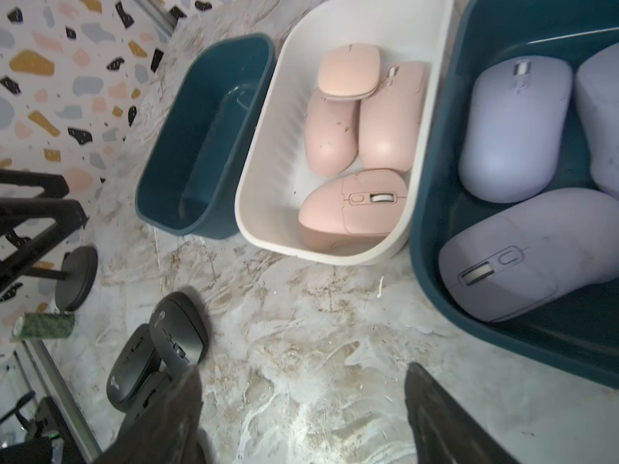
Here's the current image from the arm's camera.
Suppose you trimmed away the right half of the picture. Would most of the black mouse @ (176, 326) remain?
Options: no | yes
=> yes
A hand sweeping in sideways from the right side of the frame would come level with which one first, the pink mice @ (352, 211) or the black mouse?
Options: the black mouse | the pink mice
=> the pink mice
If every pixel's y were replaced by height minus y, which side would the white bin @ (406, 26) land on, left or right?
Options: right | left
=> right
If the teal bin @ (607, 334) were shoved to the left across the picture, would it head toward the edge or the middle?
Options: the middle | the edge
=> the middle
